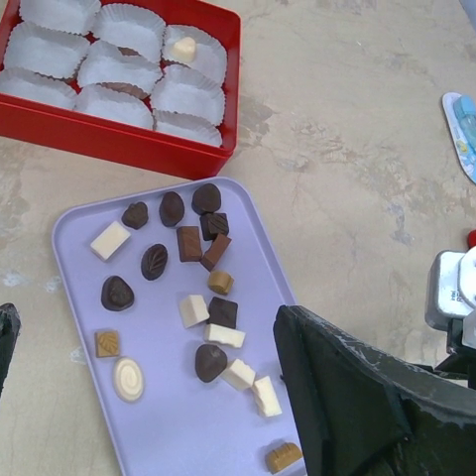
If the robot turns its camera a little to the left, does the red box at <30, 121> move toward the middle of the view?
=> yes
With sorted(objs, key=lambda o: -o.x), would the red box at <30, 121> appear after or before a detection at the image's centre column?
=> after
